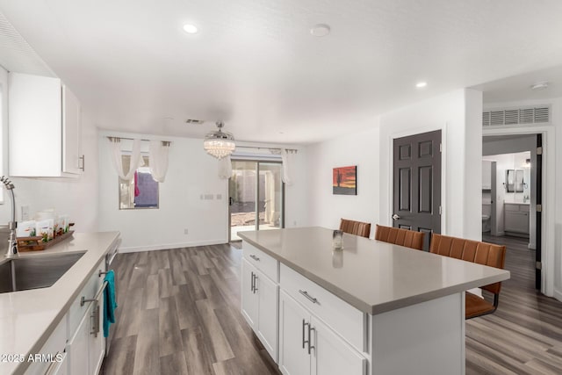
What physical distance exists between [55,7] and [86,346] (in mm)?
2048

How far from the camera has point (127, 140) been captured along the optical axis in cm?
544

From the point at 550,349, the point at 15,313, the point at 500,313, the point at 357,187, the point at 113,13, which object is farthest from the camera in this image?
the point at 357,187

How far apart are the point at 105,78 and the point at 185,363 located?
2.79 meters

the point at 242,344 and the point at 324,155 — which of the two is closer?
the point at 242,344

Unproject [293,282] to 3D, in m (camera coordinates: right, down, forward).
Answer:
(0.08, 0.60, 1.67)

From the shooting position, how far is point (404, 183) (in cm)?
374

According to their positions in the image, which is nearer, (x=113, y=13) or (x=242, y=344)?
(x=113, y=13)

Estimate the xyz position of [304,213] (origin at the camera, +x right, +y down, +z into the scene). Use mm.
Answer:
(659, 746, 7449)

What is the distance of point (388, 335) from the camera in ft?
3.65

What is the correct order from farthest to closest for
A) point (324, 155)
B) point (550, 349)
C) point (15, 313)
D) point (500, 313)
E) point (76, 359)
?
point (324, 155)
point (500, 313)
point (550, 349)
point (76, 359)
point (15, 313)

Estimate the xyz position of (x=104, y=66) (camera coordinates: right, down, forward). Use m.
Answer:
(-1.63, -1.12, 2.44)

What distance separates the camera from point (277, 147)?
22.7 feet

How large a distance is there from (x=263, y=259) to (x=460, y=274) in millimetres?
1345

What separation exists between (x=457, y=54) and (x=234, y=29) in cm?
186

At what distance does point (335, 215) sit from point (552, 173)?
12.1 feet

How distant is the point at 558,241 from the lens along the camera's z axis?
327cm

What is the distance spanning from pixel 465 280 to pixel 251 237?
1.65 metres

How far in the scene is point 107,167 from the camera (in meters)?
5.33

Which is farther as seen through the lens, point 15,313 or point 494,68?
point 494,68

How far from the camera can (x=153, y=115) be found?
4117 mm

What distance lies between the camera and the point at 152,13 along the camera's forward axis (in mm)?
1682

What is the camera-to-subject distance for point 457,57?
7.48 feet
